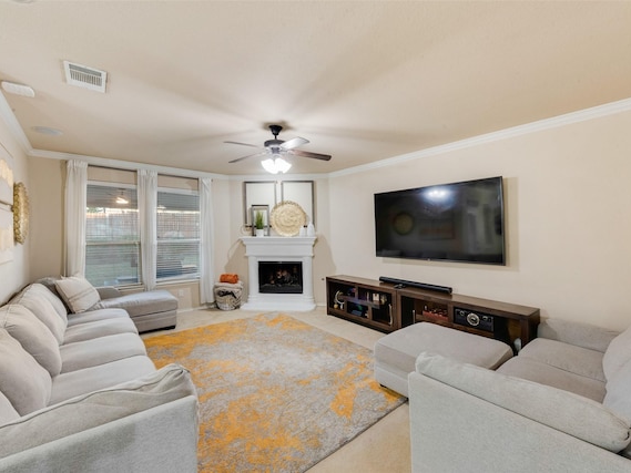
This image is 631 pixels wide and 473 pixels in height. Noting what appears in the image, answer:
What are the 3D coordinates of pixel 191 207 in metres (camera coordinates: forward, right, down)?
(5.17, -2.23, -0.52)

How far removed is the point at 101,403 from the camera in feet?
3.43

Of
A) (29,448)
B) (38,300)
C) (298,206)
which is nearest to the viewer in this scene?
(29,448)

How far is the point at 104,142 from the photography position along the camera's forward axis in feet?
11.3

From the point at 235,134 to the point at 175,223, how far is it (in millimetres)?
2552

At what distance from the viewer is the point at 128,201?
4551mm

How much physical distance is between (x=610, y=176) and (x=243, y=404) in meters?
3.76

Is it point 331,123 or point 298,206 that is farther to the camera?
point 298,206

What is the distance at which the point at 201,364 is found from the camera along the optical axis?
3019mm

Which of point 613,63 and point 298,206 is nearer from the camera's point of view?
point 613,63

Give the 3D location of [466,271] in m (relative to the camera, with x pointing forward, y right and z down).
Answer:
(3.55, 1.87, 0.44)

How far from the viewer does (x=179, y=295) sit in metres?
4.98

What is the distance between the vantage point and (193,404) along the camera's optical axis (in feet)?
3.76

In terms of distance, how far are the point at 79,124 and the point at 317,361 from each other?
3.41 metres

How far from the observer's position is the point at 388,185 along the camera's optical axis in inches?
174

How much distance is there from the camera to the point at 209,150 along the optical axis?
3781 millimetres

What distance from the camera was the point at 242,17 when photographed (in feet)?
4.79

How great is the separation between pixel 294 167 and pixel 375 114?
2.33 m

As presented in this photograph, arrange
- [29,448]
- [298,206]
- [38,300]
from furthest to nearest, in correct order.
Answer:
[298,206] → [38,300] → [29,448]

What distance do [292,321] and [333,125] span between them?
9.43 feet

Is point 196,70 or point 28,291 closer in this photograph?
point 196,70

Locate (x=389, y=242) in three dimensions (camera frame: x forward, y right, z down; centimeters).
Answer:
(422, 110, 8)

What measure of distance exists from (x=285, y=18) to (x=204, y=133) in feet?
6.47
